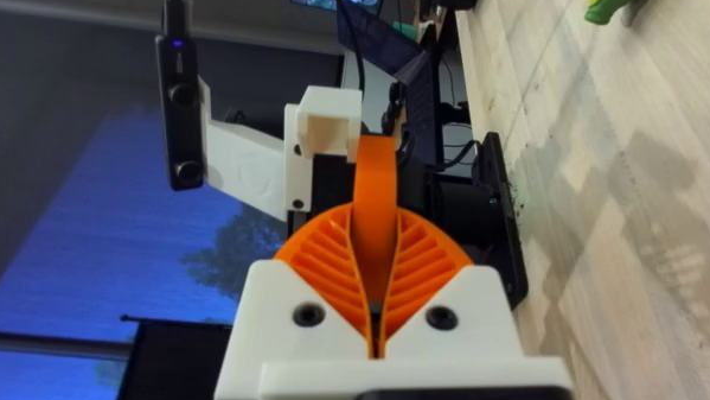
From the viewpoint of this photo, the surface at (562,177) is 34.3 cm away.
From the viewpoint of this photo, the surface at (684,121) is 22.1 cm away.
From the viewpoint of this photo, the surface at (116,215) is 291.7 cm away.
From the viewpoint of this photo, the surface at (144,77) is 341.4 cm away.
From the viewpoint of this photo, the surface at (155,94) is 335.1 cm away.
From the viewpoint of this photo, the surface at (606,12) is 26.5 cm away.
